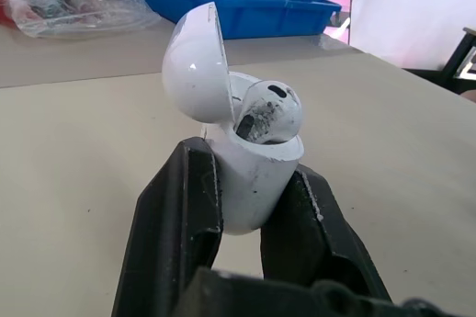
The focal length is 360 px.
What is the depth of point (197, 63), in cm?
6.5
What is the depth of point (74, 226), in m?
0.182
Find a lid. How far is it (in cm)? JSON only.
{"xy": [195, 73], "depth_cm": 6.5}
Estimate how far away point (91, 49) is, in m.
0.374
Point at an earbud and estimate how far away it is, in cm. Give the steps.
Position in the image: (271, 116)
Edges: (242, 105), (301, 122)
Size in pixels = √((301 - 242)² + (122 - 105)²) = 61 px
Actual size ≈ 1.2 cm
Distance from the camera = focal length · actual size / size in pixels = 360 · 1.2 / 61 = 7.1 cm
